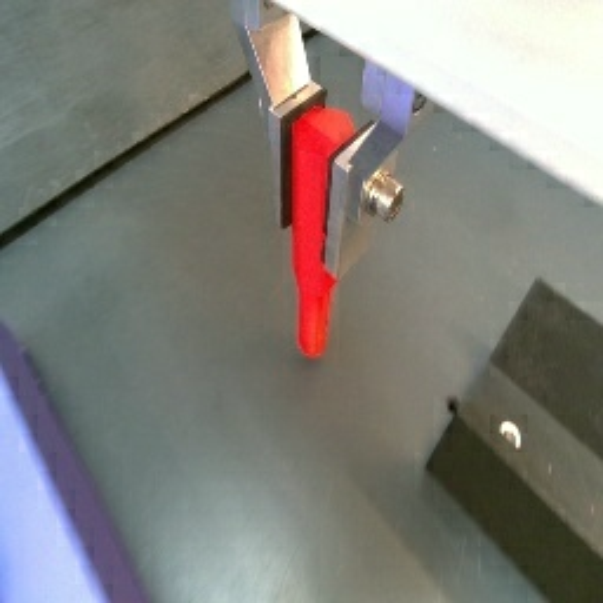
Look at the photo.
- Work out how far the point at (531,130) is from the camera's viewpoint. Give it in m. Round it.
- Looks like 0.06 meters.
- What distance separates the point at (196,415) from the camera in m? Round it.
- About 0.20 meters from the camera.
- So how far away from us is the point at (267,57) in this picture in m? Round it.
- The camera is 0.13 meters from the point at (267,57).
